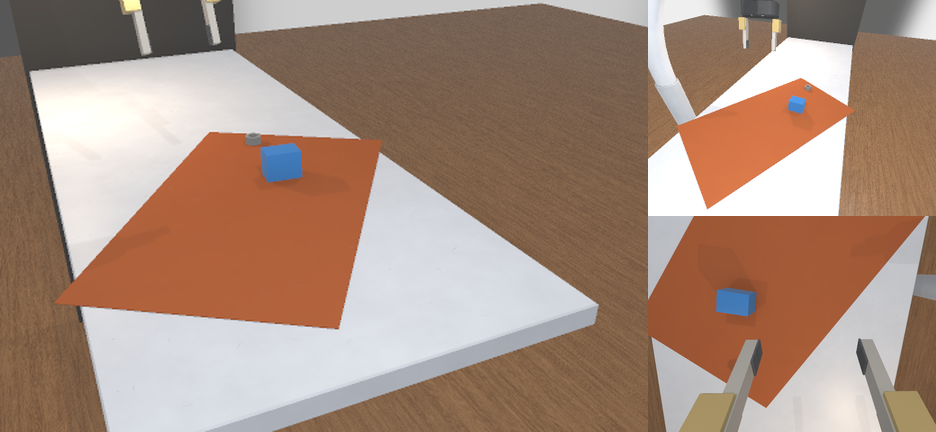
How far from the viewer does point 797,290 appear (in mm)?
360

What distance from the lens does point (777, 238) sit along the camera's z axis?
34.0 centimetres

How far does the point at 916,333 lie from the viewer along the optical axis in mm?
1084

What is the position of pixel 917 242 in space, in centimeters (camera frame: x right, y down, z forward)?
(22.3, -14.5, 31.3)

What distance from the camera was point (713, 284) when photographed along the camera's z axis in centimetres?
37.6

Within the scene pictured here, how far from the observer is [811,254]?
13.38 inches

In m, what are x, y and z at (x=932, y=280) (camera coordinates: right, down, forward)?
(0.490, -0.153, 0.608)

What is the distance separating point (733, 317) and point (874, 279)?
0.280 m

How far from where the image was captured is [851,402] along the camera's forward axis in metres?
0.414

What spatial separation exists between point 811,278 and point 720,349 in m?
0.236

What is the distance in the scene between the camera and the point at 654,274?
385 mm

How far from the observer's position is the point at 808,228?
1.080 feet

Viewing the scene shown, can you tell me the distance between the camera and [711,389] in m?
0.441

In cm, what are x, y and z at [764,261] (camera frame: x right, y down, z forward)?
(-4.9, -11.5, 35.3)
